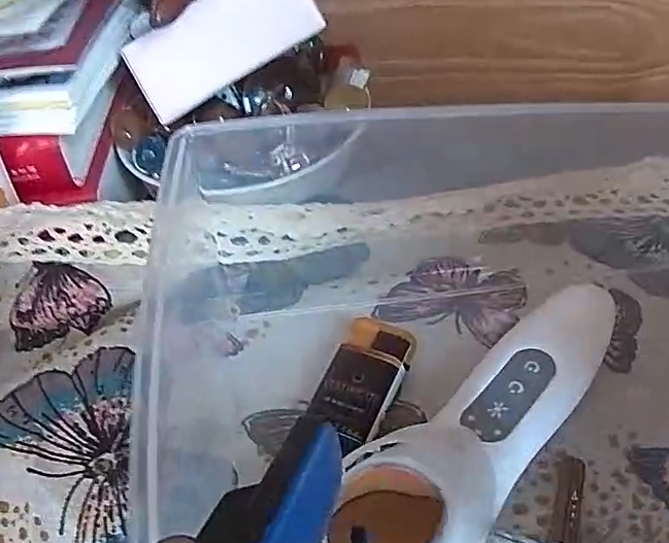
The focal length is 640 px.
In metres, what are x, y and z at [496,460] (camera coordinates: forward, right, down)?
(0.159, 0.041, 0.050)

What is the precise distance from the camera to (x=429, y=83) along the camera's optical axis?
311mm

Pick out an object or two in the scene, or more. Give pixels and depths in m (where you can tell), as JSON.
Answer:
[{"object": "clear plastic bin", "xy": [173, 320]}, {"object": "white box", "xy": [225, 32], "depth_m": 0.214}]

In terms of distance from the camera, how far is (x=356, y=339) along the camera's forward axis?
207 mm

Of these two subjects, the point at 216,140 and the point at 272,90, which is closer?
the point at 216,140

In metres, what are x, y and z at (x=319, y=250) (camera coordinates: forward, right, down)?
(0.243, -0.006, -0.008)

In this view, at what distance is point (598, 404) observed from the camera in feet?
0.641

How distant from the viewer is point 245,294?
0.237 m

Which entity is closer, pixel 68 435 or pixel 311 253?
pixel 68 435

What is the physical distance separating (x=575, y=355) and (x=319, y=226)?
104 millimetres

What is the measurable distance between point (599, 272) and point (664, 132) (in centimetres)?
6.3

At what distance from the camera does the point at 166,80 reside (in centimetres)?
22.1

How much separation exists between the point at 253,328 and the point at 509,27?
0.192 m

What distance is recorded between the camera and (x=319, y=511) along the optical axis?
0.330 ft

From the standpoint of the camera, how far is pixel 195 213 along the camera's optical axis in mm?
209

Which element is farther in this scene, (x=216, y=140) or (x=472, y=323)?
(x=472, y=323)

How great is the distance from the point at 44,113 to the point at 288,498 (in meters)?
0.160

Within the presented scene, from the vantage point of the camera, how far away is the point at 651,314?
8.70 inches
